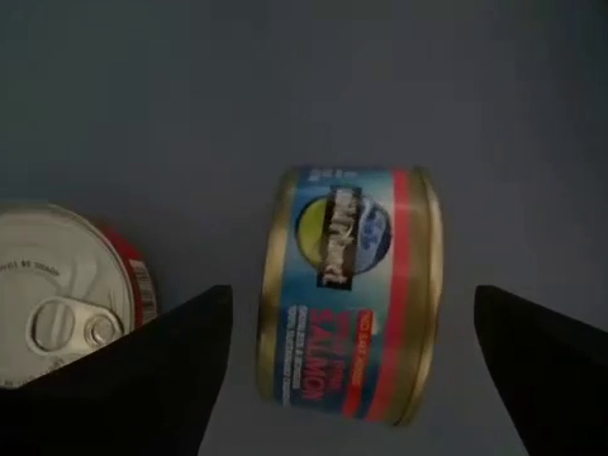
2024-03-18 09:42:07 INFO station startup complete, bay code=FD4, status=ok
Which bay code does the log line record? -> FD4
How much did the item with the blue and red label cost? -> Can't tell from the photo.
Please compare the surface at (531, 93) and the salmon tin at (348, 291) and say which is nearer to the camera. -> Should be the salmon tin at (348, 291).
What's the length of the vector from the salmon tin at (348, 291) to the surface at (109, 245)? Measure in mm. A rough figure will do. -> Approximately 95mm.
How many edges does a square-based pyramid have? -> A square-based pyramid has eight edges.
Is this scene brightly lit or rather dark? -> Rather dark.
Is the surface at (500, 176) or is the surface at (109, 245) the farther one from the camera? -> My answer is the surface at (500, 176).
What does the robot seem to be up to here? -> It seems to be reaching down to pick something up from between its gripper fingers.
